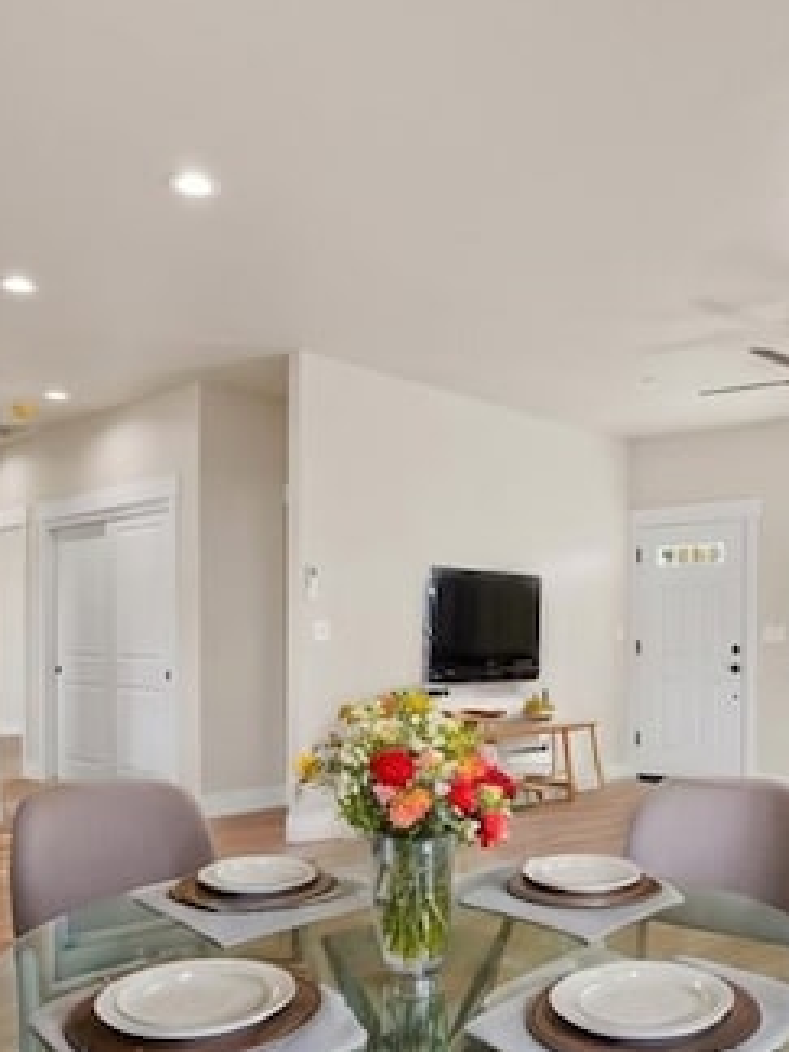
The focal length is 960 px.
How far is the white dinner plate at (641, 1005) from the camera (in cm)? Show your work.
Edge pixels: (548, 999), (735, 999)
Real span ≈ 23.6 cm
Span in pixels = 735 - 548 = 187 px
Distance = focal length · real span / span in pixels = 960 · 23.6 / 187 = 121.2 cm
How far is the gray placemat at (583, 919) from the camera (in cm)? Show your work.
Edge pixels: (460, 885), (680, 903)
Real span ≈ 37.5 cm
Span in pixels = √((680 - 460)² + (903 - 885)²) = 221 px
Distance = focal length · real span / span in pixels = 960 · 37.5 / 221 = 162.9 cm
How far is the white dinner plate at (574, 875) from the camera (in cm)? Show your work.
Edge pixels: (520, 874), (643, 874)
Real span ≈ 22.7 cm
Span in pixels = 643 - 520 = 123 px
Distance = focal length · real span / span in pixels = 960 · 22.7 / 123 = 177.2 cm
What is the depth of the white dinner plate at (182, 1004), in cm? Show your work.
Edge pixels: (92, 1009), (297, 987)
Real span ≈ 26.0 cm
Span in pixels = √((297 - 92)² + (1009 - 987)²) = 206 px
Distance = focal length · real span / span in pixels = 960 · 26.0 / 206 = 121.2 cm
